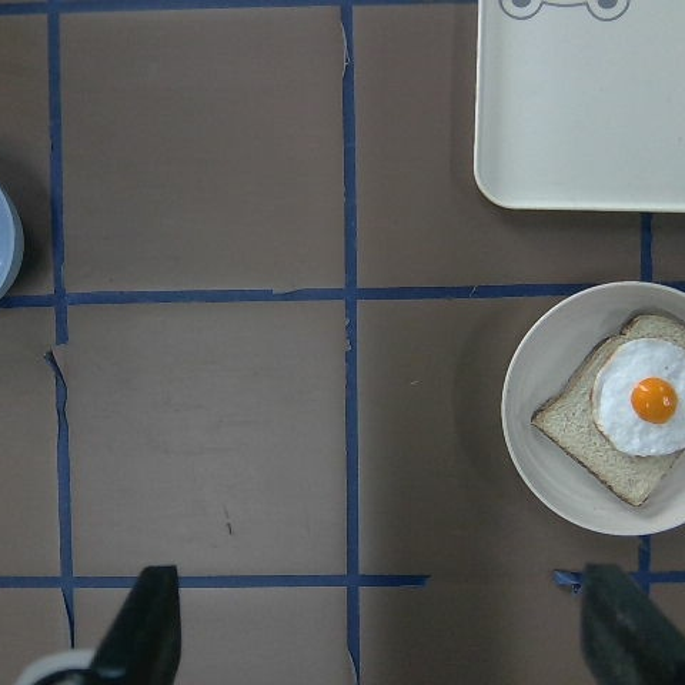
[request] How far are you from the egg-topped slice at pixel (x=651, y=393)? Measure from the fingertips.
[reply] Approximately 0.421 m.
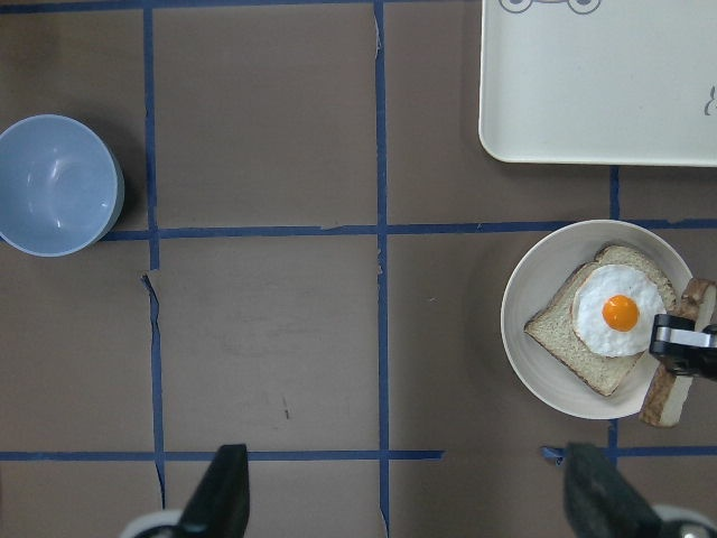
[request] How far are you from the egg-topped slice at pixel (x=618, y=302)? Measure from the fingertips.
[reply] Approximately 0.422 m.
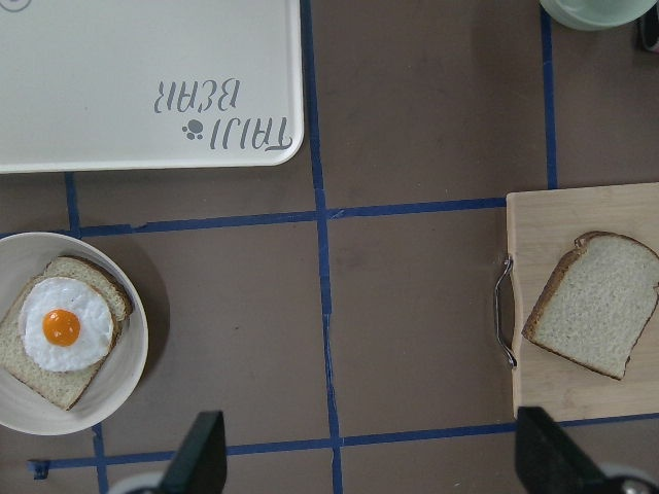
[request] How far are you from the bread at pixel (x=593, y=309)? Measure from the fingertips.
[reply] Approximately 0.394 m.
